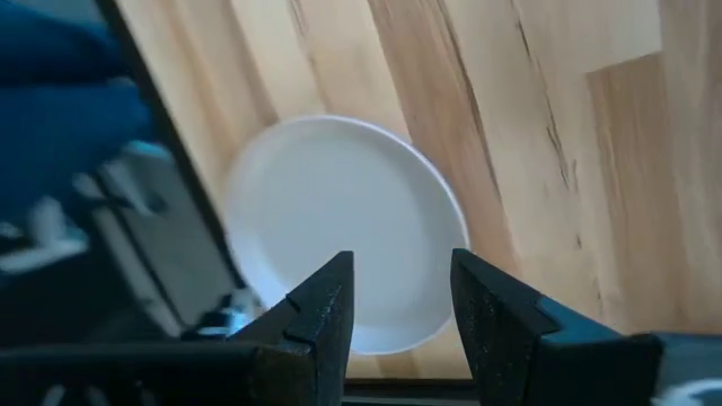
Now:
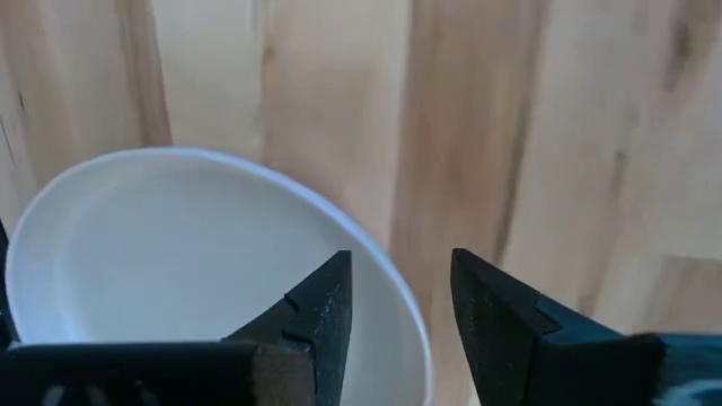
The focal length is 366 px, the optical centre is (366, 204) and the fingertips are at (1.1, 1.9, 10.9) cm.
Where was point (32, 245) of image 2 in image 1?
[241, 209]
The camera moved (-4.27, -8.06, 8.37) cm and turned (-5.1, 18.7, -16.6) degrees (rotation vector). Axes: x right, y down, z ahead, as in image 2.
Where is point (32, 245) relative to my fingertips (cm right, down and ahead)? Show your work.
Match in image 1: (241, 209)
Lens distortion: small
With the camera's turn undone = (241, 209) rotated by (5.1, -18.7, 16.6) degrees = (95, 111)
Disparity in y = 111 − 245 = -134 px
Pixels from centre = 111 − 204 = -93 px
Depth = (focal length × move down − pixels from centre × move ahead) / disparity = (366 × (-8.06) − (-93) × 8.37) / (-134) = (-2949.96 − (-778.41)) / (-134) = -2171.55 / (-134) = 16.2 cm
Right of the camera ≈ -15.0 cm
Down from the camera ≈ 1.8 cm
Offset = (right, down, depth) − fingertips = (-15.0, 1.8, 16.2) − (1.1, 1.9, 10.9) = (-16.1, -0.1, 5.3) cm
Between the fingers? no
